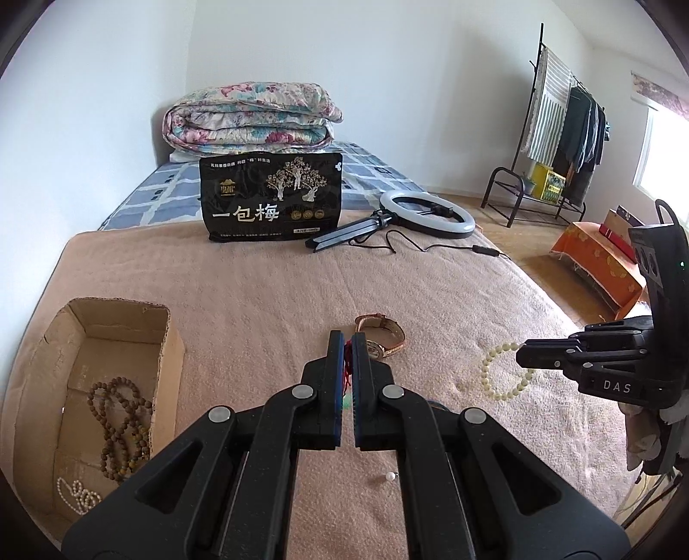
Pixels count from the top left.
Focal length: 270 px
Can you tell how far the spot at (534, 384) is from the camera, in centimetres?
Estimated at 26.7 cm.
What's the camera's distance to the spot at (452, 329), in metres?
I'd estimate 0.336 m.
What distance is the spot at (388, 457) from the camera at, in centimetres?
Depth: 19.4 cm.
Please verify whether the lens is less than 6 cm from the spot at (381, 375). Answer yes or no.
No
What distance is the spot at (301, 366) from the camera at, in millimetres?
Approximately 264 mm.
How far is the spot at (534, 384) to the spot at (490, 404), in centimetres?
That's roughly 8.9 cm.
